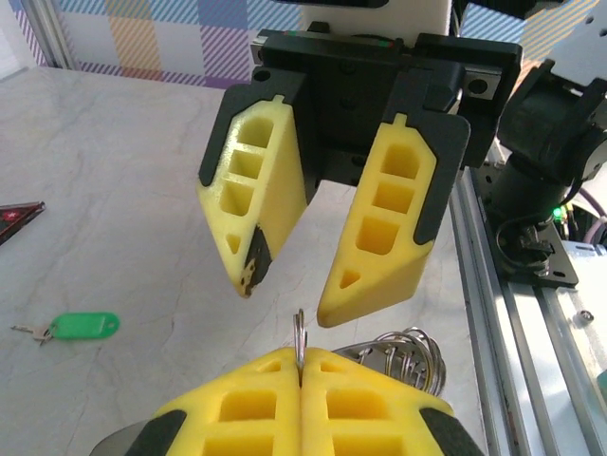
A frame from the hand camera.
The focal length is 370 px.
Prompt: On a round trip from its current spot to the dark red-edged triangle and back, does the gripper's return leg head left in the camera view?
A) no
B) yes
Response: A

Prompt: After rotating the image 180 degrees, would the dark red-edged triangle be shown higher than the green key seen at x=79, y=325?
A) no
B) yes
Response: A

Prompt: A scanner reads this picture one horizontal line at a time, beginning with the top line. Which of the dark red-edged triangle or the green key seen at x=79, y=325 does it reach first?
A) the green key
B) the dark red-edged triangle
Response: B

